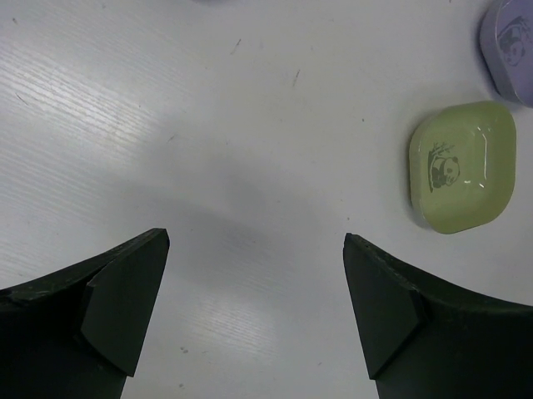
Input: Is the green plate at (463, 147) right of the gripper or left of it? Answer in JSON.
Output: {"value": "right"}
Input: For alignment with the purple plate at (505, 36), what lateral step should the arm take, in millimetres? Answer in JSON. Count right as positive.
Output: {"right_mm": 297}
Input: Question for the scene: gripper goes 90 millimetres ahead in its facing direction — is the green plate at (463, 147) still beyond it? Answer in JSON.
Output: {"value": true}
